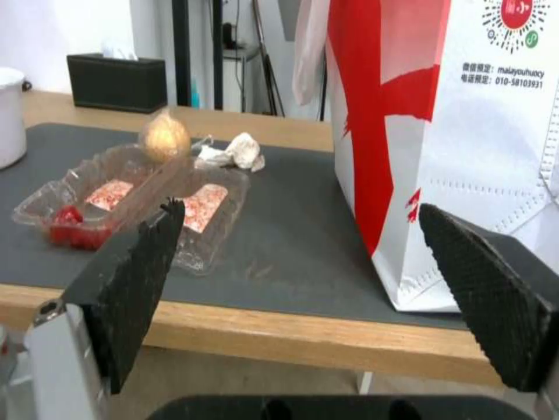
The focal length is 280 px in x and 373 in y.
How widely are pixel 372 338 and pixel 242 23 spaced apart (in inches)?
105.87

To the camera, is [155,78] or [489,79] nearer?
[489,79]

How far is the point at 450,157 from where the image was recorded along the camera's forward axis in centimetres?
23.5

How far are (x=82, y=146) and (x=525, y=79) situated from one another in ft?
2.097

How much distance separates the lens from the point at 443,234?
0.353ft

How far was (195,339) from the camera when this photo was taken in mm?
253

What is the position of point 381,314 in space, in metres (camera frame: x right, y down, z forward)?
(0.098, 0.078, 0.277)

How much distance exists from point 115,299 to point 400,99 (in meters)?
0.236

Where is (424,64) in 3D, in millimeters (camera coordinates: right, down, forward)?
(113, -85, 224)

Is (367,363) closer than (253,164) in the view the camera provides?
Yes

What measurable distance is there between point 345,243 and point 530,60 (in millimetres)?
213

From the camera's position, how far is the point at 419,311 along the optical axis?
0.280m

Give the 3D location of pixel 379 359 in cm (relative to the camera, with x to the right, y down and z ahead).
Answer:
(9.0, 10.3, 25.8)

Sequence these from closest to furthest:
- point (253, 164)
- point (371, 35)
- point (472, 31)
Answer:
point (472, 31) < point (371, 35) < point (253, 164)

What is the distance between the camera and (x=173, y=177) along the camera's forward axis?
401mm

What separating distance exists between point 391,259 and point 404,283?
0.022 metres

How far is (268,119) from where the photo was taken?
0.807 meters

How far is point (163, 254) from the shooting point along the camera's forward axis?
0.340 feet

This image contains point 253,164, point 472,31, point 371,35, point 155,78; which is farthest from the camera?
point 155,78

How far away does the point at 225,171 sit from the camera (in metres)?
0.453

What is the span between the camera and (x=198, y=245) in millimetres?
309

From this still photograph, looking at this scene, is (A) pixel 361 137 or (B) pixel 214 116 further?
(B) pixel 214 116

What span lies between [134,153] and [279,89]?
264.7 cm
